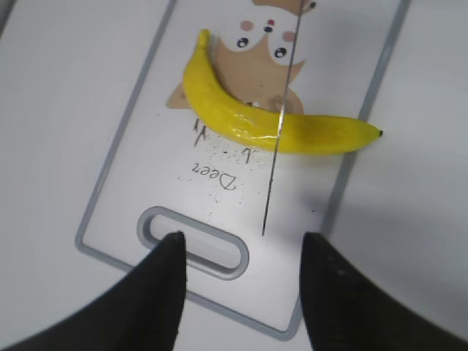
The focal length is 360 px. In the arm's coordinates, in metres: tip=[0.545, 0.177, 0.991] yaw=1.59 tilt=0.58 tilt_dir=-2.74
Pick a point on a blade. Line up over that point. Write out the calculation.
Blade: at (265, 216)
Going straight down, the gripper lands at: (292, 242)
Gap right in the image ~ -0.024 m
Gap up in the image ~ 0.022 m
Image right, in the arm's axes = (cos(yaw), sin(yaw)) = (cos(1.59), sin(1.59)) = (-0.019, 1.000)
Image up, in the arm's axes = (-sin(yaw), cos(yaw)) = (-1.000, -0.019)
Move = gap right * image right + gap up * image up = -0.024 * (-0.019, 1.000) + 0.022 * (-1.000, -0.019) = (-0.022, -0.024) m
Goal = tip + move = (0.545, 0.177) + (-0.022, -0.024) = (0.523, 0.153) m
Distance to move = sqrt((-0.022)**2 + (-0.024)**2) = 0.033 m
Lined up before the move (within 0.02 m)? 0.033 >= 0.02, so no
